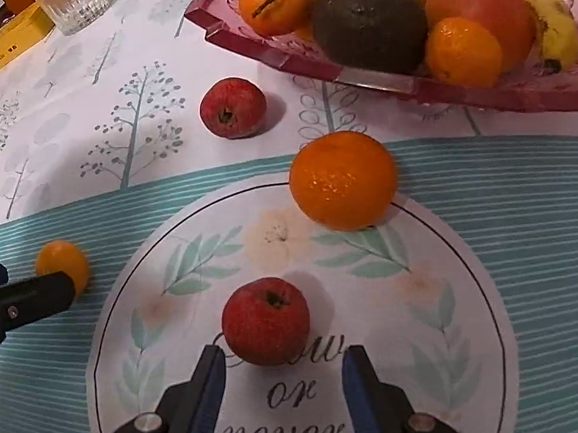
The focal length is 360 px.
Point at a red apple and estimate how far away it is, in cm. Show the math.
Location: (267, 319)
Edge pixels: (221, 321), (309, 321)
Apparent size = 309 - 221 = 88 px
Real size ≈ 3.3 cm
Distance = focal length × real size / apparent size = 360 × 3.3 / 88 = 13.5 cm
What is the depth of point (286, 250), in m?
0.164
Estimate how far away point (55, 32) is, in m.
0.369
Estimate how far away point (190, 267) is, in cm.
17.1
